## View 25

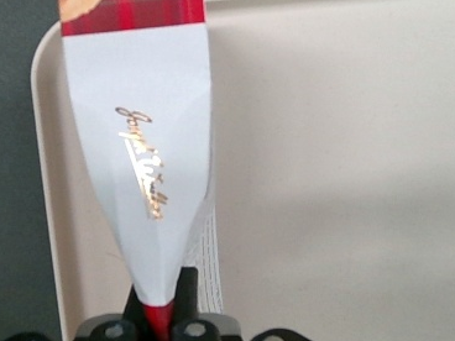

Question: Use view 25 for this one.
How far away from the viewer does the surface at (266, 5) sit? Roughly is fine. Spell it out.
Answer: Nine inches

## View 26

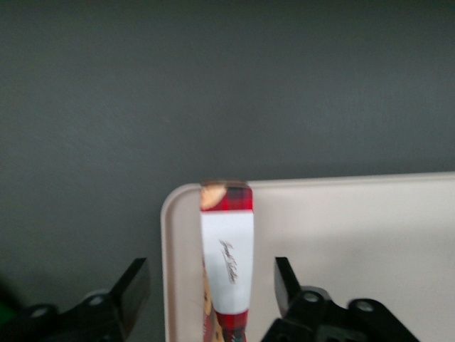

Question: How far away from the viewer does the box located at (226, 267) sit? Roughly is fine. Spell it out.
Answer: Seven inches

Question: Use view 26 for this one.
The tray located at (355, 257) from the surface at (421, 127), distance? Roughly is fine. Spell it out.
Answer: Seven inches

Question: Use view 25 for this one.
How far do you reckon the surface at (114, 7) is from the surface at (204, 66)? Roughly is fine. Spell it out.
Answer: One inch

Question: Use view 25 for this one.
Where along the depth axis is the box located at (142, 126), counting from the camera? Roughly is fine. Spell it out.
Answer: Five inches

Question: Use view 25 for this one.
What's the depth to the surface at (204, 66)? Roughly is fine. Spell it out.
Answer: Five inches

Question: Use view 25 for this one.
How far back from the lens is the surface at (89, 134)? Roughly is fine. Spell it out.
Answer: Five inches

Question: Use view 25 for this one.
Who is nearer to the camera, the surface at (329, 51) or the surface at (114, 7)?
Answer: The surface at (114, 7)

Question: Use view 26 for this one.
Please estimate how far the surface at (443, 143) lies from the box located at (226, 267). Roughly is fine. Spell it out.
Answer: Twelve inches

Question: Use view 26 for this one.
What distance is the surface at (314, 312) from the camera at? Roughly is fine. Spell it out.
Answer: Four inches

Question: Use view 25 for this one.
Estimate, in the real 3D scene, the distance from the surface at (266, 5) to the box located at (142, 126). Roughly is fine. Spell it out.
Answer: Five inches

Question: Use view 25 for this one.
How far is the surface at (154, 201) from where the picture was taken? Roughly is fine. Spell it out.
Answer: Five inches

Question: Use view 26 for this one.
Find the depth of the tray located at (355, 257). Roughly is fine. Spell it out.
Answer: Twelve inches

